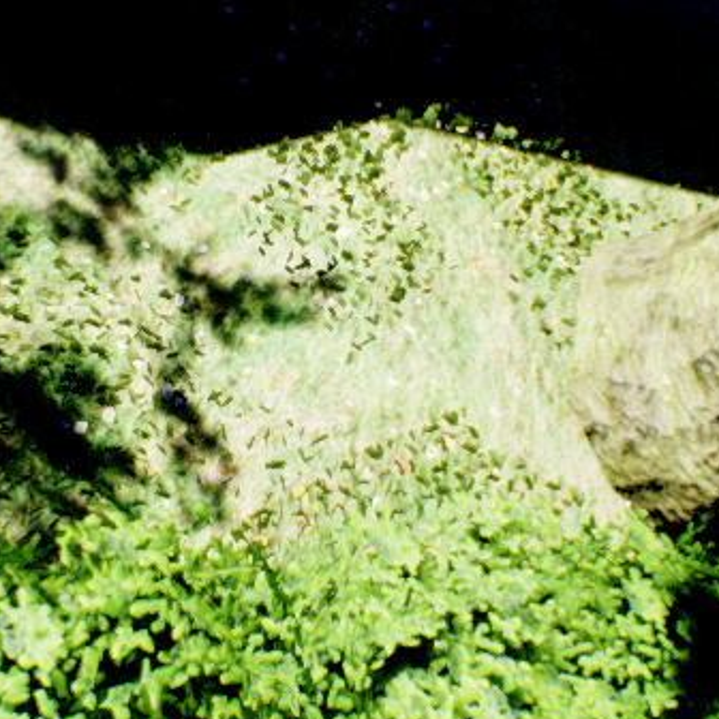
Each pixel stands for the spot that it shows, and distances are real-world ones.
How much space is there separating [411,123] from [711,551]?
3.51 meters

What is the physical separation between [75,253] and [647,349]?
4.04 metres

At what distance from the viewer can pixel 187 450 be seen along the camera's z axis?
13.3ft

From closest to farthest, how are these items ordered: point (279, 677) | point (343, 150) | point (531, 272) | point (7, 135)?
point (279, 677)
point (7, 135)
point (343, 150)
point (531, 272)

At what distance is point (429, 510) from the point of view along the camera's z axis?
4.27 meters

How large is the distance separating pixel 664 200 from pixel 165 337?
223 inches

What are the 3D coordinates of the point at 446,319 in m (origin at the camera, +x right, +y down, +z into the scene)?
(0.60, -0.30, 4.99)

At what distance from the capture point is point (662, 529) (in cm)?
528

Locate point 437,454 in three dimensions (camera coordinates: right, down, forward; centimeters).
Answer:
(47, 58, 447)

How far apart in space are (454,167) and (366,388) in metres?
2.38

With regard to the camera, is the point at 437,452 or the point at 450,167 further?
the point at 450,167

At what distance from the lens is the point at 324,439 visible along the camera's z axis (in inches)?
167

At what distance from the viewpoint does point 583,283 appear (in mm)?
6013

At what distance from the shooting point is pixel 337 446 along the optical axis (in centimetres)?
423

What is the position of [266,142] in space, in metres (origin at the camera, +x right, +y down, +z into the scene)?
(-0.74, -1.72, 5.23)

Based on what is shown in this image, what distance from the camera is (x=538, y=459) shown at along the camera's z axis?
4944mm

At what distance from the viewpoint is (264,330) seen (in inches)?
174

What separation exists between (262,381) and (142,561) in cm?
243

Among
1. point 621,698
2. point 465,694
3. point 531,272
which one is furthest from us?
point 531,272

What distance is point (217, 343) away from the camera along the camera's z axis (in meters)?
4.35

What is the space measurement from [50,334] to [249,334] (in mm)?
1224

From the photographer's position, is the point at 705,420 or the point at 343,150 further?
the point at 343,150

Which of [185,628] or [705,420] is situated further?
[705,420]
